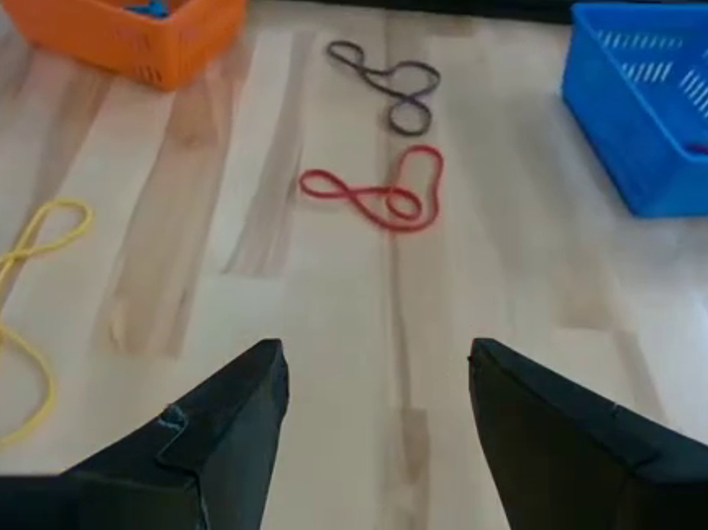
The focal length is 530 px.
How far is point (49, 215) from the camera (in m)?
0.28
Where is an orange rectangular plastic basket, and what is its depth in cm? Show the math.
Pixel: (74, 20)
Edge pixels: (28, 38), (235, 38)
Size in pixels = 235 - 28 = 207 px
Real size ≈ 14.0 cm
Distance = focal length · real size / size in pixels = 530 · 14.0 / 207 = 35.8 cm
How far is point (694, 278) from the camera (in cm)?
28.6
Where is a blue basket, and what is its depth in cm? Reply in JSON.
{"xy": [682, 91], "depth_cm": 38.0}
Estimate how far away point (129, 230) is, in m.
0.28
